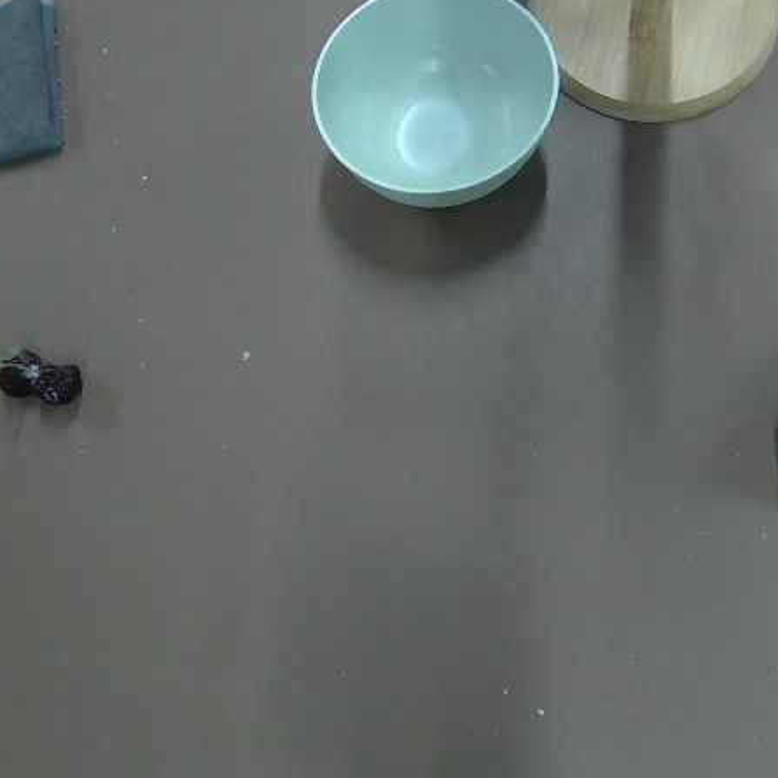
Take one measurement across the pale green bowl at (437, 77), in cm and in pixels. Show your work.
True size ≈ 13.1 cm
Opposite edges: (353, 172), (520, 5)
Size in pixels = √((520 - 353)² + (172 - 5)²) = 236 px
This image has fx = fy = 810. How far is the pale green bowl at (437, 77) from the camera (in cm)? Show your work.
Distance = focal length · true size / size in pixels = 810 · 13.1 / 236 = 45.0 cm
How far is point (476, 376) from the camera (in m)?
0.449
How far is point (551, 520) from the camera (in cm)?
42.4
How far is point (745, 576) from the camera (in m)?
0.407
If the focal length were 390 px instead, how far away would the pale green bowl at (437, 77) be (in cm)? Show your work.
Distance = focal length · true size / size in pixels = 390 · 13.1 / 236 = 21.6 cm
